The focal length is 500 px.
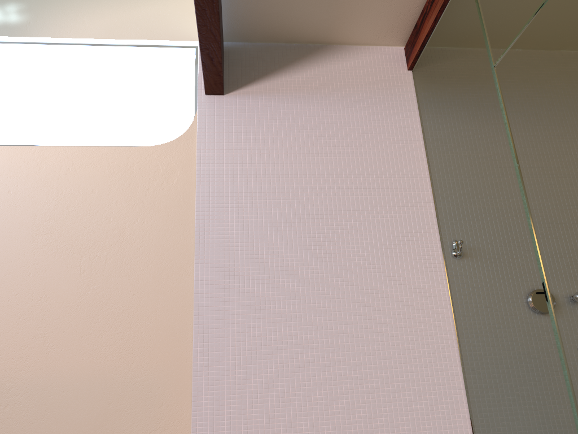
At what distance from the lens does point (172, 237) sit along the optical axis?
2.10m

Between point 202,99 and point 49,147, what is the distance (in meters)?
0.72

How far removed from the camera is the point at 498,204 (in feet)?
5.61

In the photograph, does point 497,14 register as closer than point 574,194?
No

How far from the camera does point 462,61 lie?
6.51 ft

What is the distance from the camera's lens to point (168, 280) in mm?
2039

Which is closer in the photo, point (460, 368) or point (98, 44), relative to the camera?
point (460, 368)

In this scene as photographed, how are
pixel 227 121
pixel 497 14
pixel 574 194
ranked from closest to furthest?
pixel 574 194
pixel 497 14
pixel 227 121

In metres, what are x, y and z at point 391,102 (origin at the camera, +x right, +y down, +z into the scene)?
(0.50, -0.66, 2.47)

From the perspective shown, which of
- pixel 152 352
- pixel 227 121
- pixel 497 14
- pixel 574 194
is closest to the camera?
pixel 574 194

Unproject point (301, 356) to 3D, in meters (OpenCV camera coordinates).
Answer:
(0.05, 0.47, 1.99)

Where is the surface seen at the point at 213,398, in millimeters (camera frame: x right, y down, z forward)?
(-288, 614, 1910)

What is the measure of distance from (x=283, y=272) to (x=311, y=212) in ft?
1.00

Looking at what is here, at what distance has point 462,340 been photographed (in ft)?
6.60

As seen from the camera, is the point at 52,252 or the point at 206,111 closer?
the point at 52,252

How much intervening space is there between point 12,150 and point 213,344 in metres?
1.23

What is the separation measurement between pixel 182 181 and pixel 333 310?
865 millimetres

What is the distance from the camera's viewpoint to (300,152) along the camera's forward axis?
2.31m

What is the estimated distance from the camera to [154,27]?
2.52 metres

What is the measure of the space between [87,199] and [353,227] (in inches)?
45.2

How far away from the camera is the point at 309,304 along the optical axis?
2.06 meters

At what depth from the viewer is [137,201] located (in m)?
2.15

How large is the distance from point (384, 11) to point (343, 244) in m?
1.14
